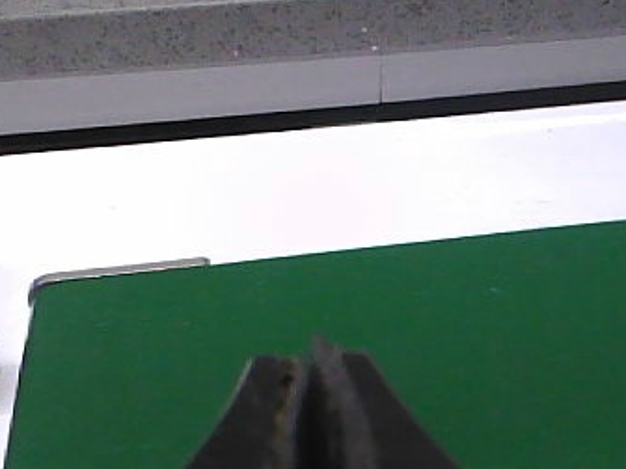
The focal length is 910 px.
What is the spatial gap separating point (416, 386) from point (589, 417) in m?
0.064

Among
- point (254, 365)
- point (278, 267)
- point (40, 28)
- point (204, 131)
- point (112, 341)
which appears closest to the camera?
point (254, 365)

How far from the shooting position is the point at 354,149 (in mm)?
570

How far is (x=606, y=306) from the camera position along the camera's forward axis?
1.235 ft

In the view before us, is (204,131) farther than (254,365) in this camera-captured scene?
Yes

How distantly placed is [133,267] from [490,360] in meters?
0.160

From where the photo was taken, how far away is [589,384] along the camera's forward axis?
349 mm

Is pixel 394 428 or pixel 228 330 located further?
pixel 228 330

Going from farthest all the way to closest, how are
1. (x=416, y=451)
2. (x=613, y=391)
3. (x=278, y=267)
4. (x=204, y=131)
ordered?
(x=204, y=131) > (x=278, y=267) > (x=613, y=391) > (x=416, y=451)

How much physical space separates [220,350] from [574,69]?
1.102ft

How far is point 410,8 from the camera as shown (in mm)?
531

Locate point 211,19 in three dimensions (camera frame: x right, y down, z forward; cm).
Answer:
(-5.9, -12.5, 52.5)

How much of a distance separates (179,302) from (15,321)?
0.132 metres

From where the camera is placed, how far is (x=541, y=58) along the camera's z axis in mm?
578

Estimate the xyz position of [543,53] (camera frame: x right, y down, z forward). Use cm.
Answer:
(14.5, -11.4, 57.4)

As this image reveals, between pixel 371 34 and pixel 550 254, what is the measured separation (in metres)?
0.204

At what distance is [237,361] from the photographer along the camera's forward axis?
36.6cm

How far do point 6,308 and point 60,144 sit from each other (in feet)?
0.470

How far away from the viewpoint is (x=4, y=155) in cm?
58.6

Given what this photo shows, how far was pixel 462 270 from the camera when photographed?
39.5 cm

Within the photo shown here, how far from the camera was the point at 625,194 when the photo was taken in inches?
20.81

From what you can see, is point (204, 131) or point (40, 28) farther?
point (204, 131)

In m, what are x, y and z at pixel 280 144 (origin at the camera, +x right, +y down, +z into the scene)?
(-0.021, -0.057, 0.578)
